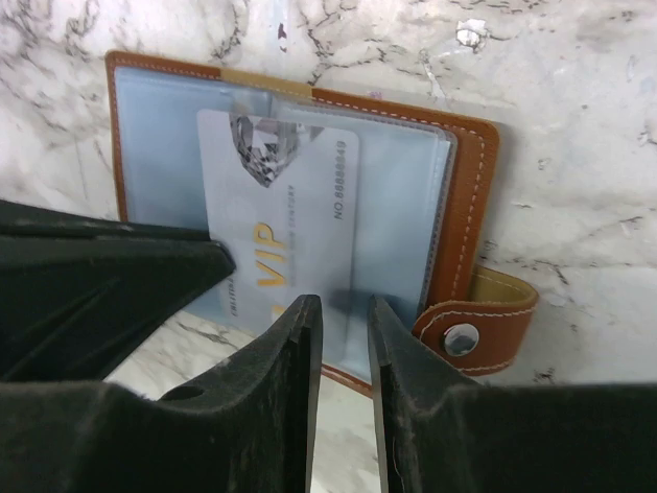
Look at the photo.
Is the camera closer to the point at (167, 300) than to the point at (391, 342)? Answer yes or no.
no
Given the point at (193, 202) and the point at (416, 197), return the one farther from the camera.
point at (193, 202)
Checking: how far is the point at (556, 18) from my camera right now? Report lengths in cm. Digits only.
10.2
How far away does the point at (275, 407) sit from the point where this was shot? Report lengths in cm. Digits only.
7.5
